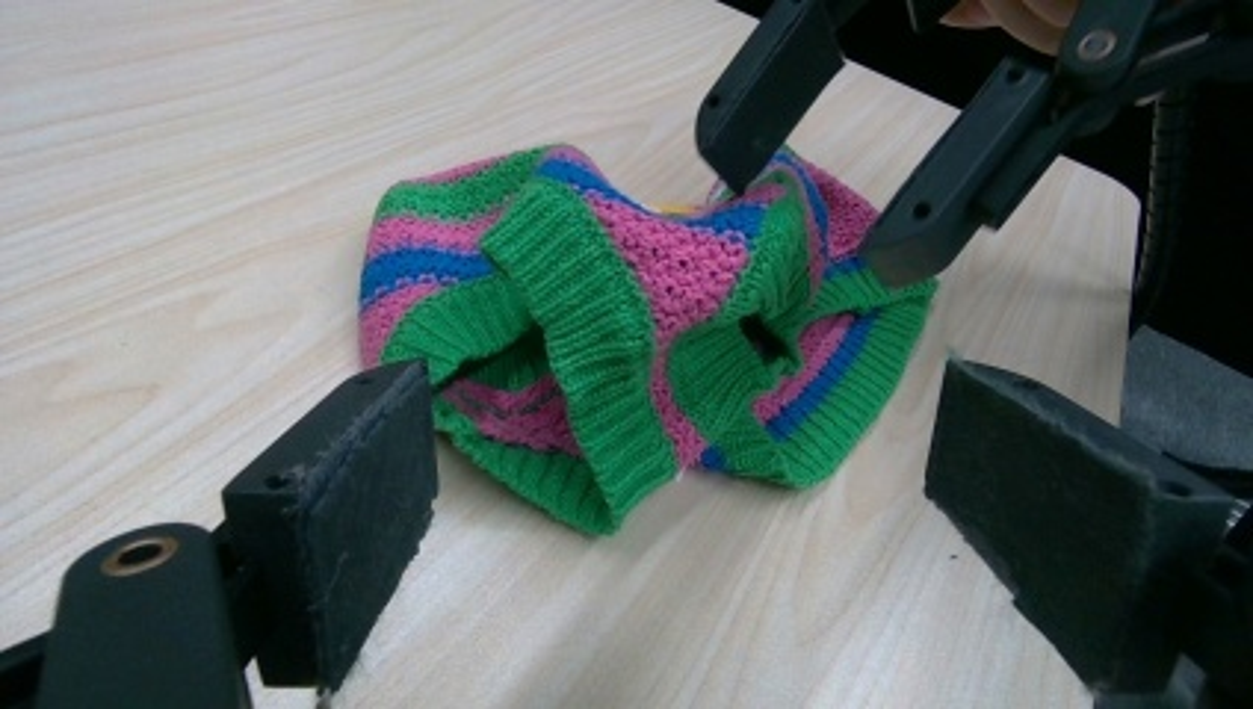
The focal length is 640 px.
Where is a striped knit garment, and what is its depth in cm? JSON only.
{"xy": [645, 344], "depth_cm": 13.4}
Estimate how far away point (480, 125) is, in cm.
28.5
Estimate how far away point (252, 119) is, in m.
0.253
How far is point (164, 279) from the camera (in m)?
0.191
